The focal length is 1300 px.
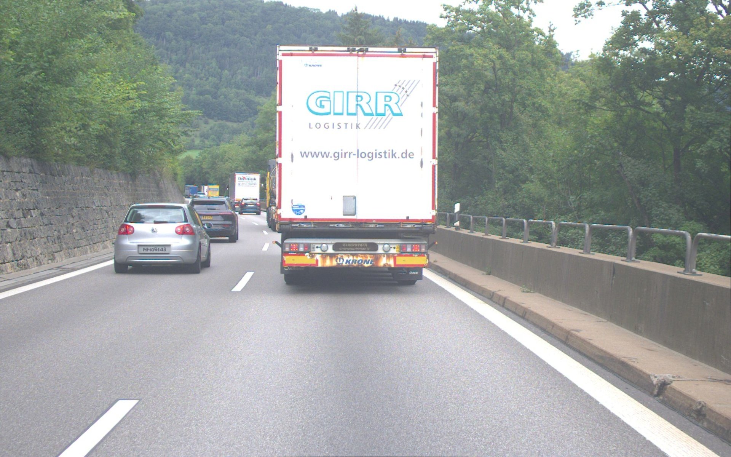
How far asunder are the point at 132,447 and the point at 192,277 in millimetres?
17178

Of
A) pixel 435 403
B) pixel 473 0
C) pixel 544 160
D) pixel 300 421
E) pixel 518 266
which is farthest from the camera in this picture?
pixel 473 0

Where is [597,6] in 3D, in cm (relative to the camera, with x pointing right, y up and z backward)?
(635, 587, -3543)

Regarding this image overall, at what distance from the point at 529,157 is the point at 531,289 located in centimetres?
3068

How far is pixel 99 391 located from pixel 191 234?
1532 centimetres

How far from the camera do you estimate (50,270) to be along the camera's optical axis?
26671mm

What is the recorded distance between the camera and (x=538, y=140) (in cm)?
5093

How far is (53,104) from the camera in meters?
29.8

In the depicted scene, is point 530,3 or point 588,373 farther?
point 530,3

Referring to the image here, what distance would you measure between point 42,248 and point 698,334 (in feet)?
60.6

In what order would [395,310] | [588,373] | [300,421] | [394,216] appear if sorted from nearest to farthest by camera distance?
[300,421], [588,373], [395,310], [394,216]

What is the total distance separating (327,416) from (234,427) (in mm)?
774

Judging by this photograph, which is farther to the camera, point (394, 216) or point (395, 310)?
point (394, 216)

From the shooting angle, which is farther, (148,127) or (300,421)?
(148,127)

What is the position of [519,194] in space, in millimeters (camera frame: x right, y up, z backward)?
(6237, 1153, -51891)

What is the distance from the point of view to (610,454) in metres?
7.89

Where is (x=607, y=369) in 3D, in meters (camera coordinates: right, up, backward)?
(2.23, -1.32, -11.93)

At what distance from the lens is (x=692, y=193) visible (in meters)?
35.5

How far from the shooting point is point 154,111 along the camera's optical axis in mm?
49215

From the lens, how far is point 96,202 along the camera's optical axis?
35.6 meters

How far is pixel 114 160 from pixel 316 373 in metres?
28.7

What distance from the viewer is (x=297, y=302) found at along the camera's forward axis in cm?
1951

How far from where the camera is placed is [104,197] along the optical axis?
37.8 m
